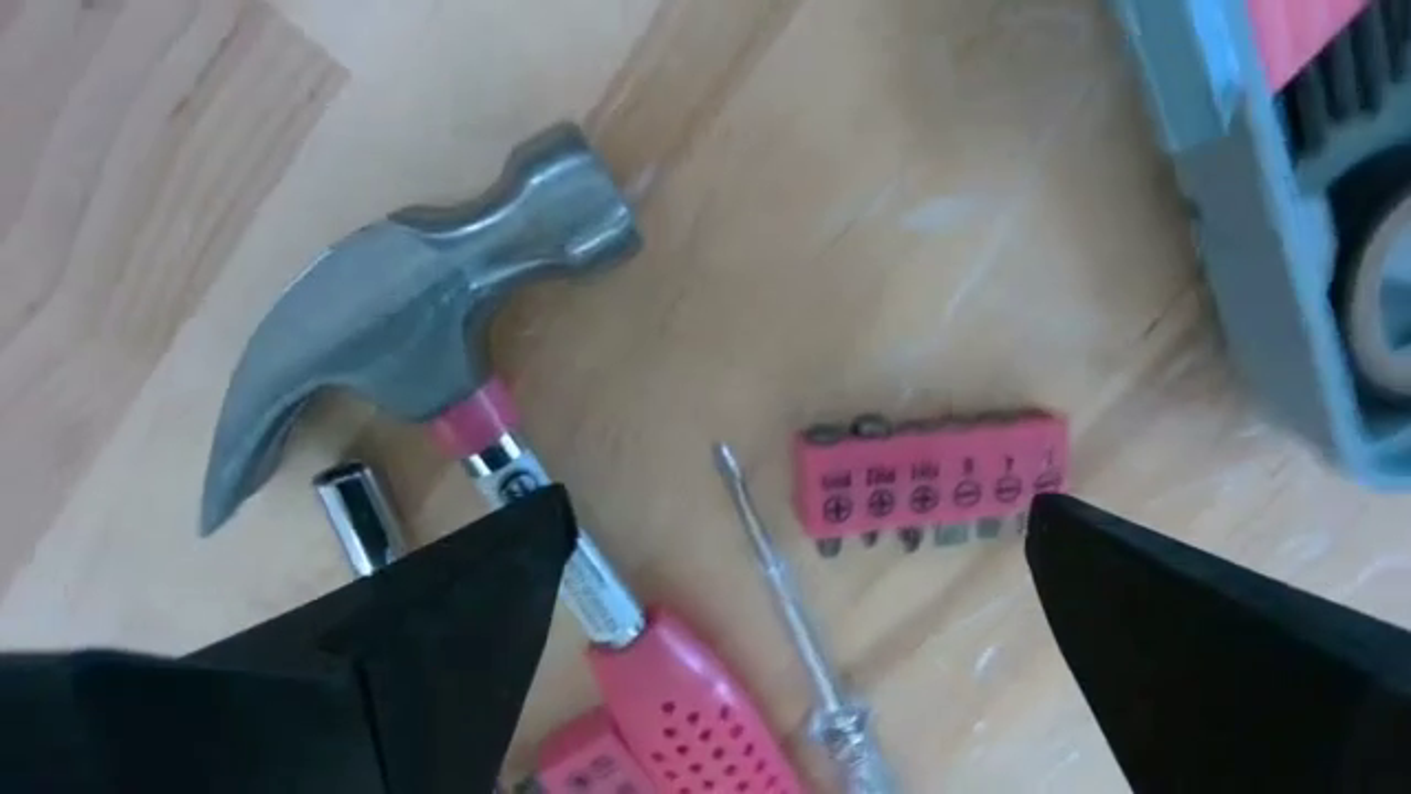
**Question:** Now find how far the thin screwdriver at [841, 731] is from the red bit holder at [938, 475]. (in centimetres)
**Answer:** 6.1 centimetres

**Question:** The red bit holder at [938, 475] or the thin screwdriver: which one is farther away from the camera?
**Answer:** the thin screwdriver

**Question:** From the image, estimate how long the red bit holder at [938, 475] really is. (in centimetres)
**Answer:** 5.1 centimetres

